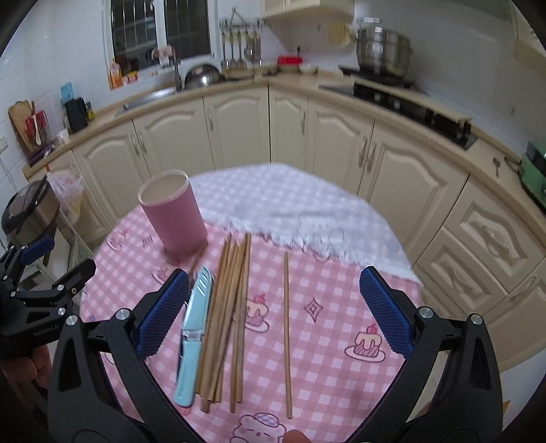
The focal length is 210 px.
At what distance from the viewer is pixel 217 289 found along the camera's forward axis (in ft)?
0.876

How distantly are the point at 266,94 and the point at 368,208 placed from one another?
3.803ft

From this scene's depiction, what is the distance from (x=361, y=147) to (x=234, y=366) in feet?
2.796

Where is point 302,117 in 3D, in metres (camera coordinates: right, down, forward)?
(0.150, -0.500, 1.052)

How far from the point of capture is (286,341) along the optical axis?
0.704 feet

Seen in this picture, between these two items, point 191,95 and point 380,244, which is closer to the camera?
point 380,244

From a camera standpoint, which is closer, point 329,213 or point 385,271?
point 385,271

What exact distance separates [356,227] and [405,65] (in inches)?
36.69

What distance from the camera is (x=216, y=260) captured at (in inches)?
12.09

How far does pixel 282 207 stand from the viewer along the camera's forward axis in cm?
38.7

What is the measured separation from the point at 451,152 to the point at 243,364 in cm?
71.9

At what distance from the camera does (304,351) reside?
0.674 feet

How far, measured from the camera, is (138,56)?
3.474 ft

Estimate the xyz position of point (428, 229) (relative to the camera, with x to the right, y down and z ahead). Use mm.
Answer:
(568, 73, 628)

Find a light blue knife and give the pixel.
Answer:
(192, 337)

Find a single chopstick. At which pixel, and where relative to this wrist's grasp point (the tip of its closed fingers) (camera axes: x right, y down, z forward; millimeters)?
(287,337), offset (14, 116, 90)

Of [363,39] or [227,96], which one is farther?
[227,96]

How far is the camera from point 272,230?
0.342m

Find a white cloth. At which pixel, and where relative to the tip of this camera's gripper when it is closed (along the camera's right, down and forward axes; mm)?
(300, 208), offset (45, -40, 256)

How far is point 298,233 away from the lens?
33.8cm
